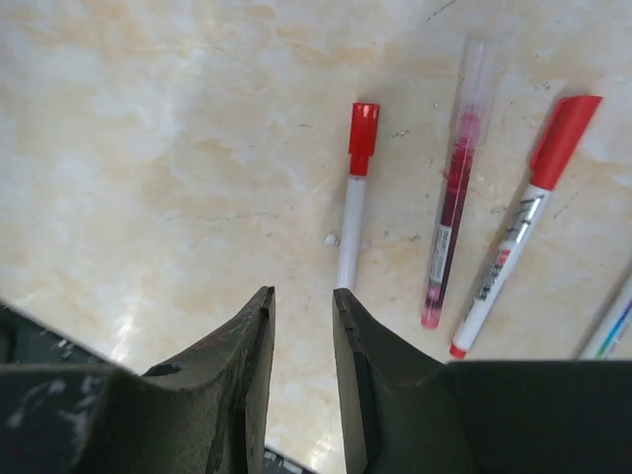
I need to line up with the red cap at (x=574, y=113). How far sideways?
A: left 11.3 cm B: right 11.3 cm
B
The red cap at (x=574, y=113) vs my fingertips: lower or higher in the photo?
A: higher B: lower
A
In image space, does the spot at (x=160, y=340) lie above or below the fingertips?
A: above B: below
B
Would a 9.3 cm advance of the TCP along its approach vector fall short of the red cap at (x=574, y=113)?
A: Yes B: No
B
